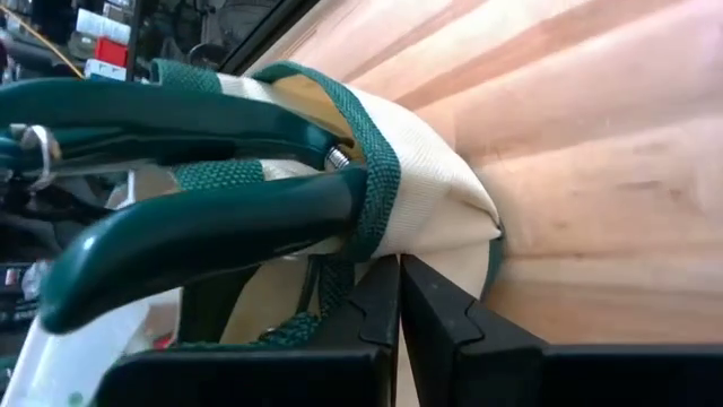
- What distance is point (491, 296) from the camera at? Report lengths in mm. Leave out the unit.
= 176
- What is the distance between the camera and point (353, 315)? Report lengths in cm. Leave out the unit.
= 6.7
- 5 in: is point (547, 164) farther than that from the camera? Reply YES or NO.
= YES.
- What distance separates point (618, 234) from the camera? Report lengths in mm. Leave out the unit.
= 139
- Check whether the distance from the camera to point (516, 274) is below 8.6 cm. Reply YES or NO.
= NO.
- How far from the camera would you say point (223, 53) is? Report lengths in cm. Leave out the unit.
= 52.0
